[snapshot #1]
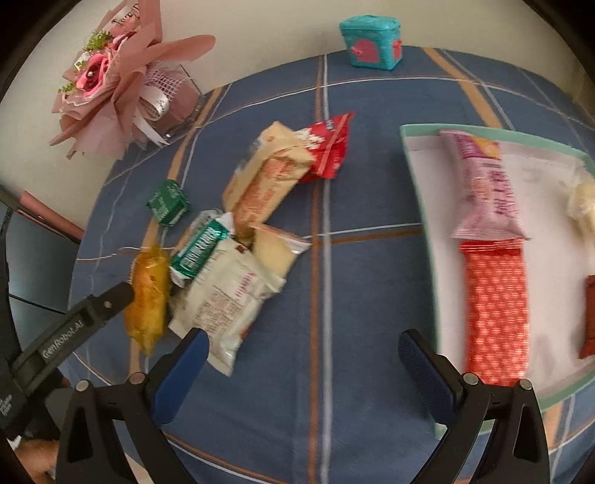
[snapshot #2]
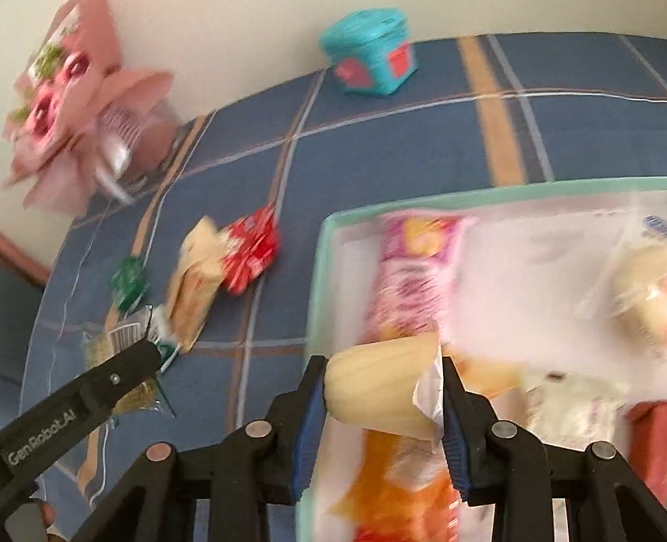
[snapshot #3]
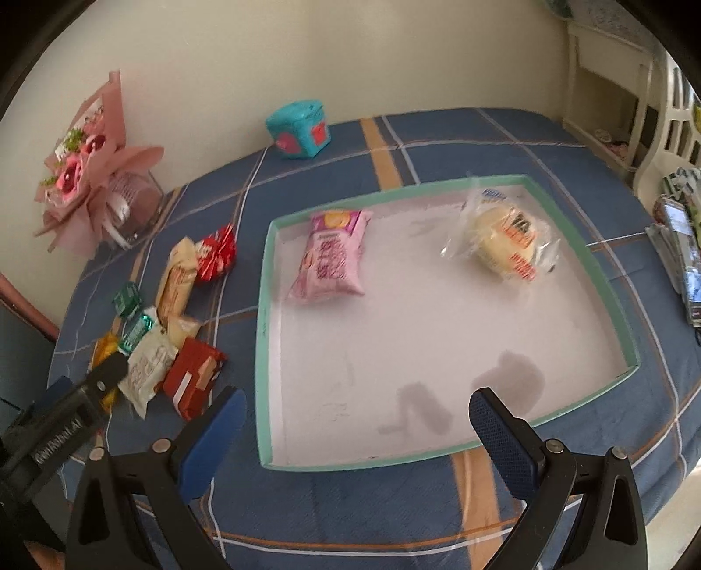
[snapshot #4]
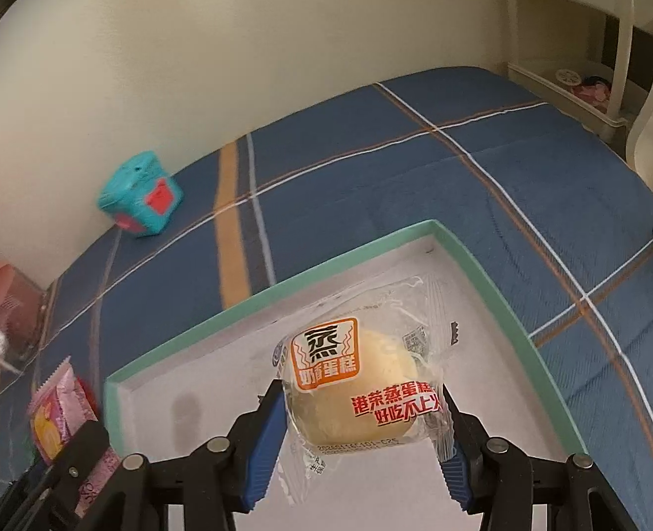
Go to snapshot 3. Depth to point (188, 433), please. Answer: Roughly 0.066 meters from the viewpoint.
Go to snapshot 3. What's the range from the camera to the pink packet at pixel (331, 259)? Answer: 0.205 meters from the camera.
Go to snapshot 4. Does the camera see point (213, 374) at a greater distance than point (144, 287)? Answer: No
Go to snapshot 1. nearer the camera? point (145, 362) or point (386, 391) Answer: That's point (386, 391).
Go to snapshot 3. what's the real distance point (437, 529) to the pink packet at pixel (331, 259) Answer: It comes to 0.212 meters.
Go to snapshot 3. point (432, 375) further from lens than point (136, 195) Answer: No
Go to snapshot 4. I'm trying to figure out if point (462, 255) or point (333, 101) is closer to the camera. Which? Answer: Point (462, 255) is in front.
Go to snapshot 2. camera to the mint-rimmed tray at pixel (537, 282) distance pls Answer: Looks like 0.183 meters.
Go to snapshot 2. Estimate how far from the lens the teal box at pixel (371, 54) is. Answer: About 0.291 meters.
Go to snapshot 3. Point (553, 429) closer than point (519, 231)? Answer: Yes
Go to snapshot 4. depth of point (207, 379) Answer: It's roughly 0.198 meters from the lens.
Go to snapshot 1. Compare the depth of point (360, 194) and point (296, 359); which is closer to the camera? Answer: Point (296, 359) is in front.
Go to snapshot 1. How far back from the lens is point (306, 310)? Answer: Depth: 0.163 meters.
